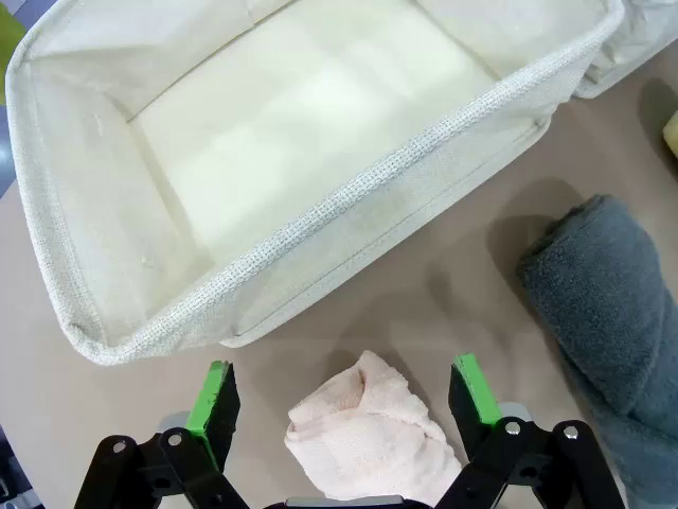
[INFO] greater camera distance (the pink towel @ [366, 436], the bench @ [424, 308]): The bench
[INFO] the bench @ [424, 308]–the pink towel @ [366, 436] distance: 9.4 cm
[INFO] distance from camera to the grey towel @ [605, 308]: 15.8 cm
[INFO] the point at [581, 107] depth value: 22.5 cm
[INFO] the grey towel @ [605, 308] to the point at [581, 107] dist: 15.7 cm
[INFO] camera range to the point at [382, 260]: 24.0 cm
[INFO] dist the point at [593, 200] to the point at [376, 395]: 15.0 cm
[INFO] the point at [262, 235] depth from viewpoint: 24.7 cm
